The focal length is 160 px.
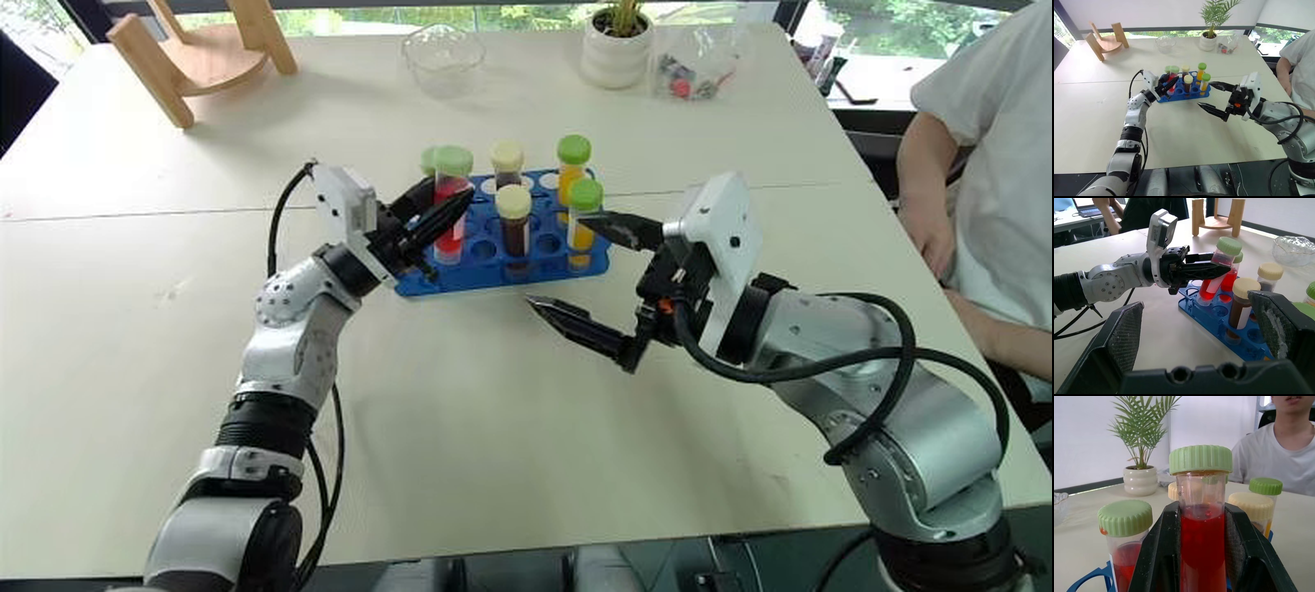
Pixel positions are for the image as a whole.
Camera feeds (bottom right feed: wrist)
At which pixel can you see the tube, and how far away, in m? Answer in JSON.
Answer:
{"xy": [1201, 538], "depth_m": 0.080}

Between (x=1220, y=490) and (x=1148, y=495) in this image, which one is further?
(x=1148, y=495)

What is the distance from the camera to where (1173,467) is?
79 millimetres

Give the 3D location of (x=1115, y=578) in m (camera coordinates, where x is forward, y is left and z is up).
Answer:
(0.119, 0.052, -0.062)

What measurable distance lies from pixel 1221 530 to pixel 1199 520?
13 mm

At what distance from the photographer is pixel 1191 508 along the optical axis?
0.082 meters

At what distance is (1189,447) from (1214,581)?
7.0cm

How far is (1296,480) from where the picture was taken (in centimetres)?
66.5

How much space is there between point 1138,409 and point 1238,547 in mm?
414

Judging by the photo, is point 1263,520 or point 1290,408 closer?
point 1263,520

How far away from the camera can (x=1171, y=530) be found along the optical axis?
0.215ft

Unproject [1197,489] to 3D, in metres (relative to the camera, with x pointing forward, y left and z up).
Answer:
(0.080, -0.006, 0.002)

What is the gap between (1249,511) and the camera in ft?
0.456

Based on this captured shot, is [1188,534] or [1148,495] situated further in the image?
[1148,495]

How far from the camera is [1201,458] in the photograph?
0.072 m

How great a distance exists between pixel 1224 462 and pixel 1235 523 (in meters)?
0.028

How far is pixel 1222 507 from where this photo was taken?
0.274 ft

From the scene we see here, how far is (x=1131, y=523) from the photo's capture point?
10.2cm
